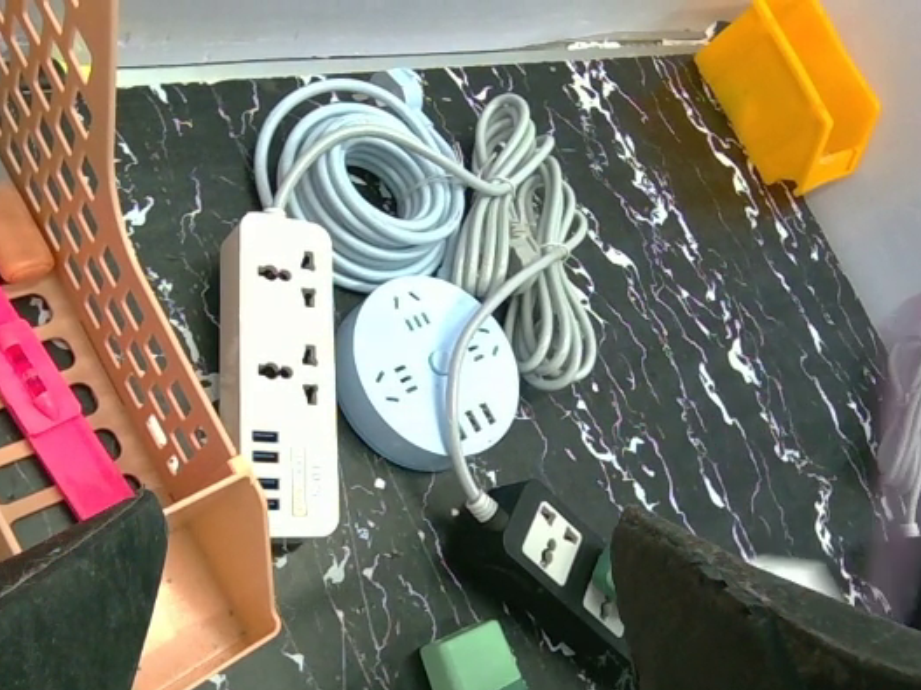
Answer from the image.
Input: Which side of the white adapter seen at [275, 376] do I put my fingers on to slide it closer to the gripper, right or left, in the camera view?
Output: left
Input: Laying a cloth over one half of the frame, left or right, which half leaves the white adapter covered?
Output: left
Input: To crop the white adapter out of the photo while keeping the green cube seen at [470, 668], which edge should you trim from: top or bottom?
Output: top
